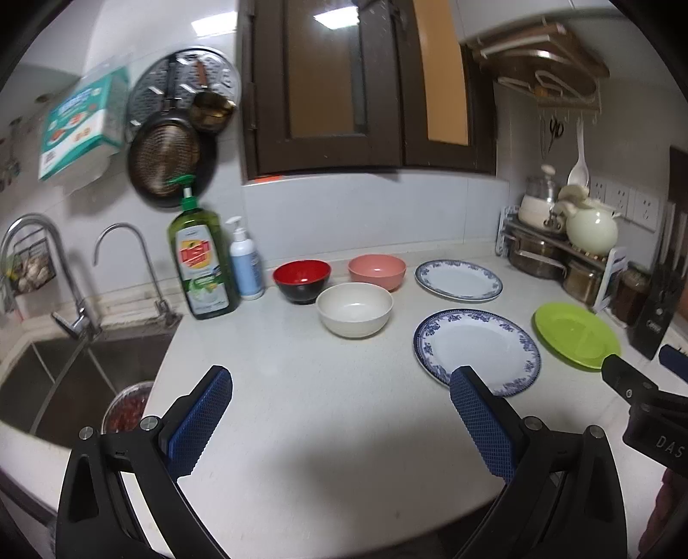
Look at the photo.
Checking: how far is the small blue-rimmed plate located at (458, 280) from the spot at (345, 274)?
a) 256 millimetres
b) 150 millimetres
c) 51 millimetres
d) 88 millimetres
a)
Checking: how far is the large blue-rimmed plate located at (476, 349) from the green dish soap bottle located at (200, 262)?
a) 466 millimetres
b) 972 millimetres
a)
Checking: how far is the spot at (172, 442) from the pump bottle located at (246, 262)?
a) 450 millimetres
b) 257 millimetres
a)
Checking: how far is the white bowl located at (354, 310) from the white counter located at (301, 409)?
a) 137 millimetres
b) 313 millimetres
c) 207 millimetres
c)
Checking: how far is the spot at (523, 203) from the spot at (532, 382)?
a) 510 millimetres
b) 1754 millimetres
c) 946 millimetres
a)
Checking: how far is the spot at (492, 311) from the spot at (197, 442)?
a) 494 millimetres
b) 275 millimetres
a)
